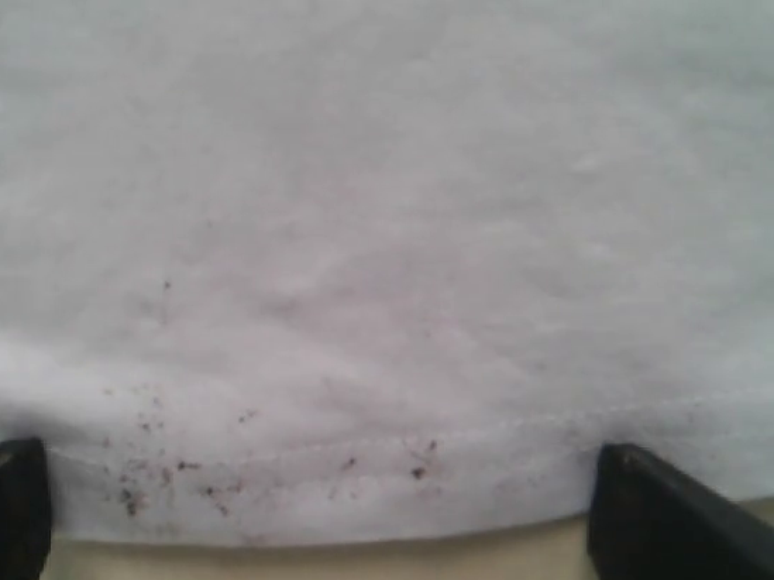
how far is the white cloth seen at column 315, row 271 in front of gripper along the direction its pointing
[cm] 0.7
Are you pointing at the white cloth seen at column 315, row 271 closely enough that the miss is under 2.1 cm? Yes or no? no
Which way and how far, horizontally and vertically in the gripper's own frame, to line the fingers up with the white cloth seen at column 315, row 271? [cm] left by 0.2 and up by 3.8
